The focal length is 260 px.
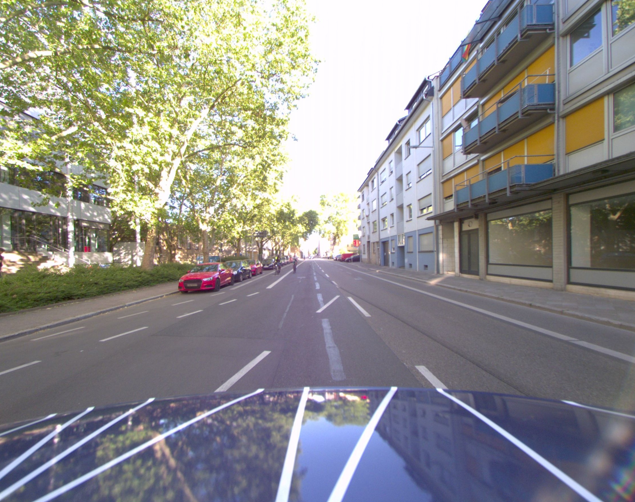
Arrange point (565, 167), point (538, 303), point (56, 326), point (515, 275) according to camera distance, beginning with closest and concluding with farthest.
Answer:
point (56, 326)
point (538, 303)
point (565, 167)
point (515, 275)

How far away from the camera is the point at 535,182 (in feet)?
30.9

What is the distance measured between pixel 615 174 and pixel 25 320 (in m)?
17.0

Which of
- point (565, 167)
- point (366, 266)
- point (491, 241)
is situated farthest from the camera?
point (366, 266)

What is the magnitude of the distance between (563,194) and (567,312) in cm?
437

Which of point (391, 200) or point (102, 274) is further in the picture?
point (391, 200)

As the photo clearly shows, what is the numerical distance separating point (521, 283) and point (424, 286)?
3.97 metres

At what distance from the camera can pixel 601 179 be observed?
23.9 feet

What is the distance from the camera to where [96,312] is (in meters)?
8.16

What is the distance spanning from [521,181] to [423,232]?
11030mm

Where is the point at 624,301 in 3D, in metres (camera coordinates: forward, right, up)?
(7.53, 8.57, -1.42)

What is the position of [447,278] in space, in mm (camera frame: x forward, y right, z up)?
(15858, 7798, -1672)

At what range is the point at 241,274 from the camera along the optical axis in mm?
17271

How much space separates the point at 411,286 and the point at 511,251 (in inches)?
200

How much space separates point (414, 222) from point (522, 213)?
35.8ft

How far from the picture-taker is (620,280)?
25.2ft

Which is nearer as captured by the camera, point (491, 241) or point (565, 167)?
point (565, 167)

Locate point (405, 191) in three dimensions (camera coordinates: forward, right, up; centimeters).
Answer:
(2392, 793, 535)

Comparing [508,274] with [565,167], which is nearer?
[565,167]

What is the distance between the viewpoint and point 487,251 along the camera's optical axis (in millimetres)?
13184

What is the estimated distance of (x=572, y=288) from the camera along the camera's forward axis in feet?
29.5

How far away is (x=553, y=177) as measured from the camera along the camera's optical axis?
9411 mm

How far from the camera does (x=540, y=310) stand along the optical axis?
24.7 ft
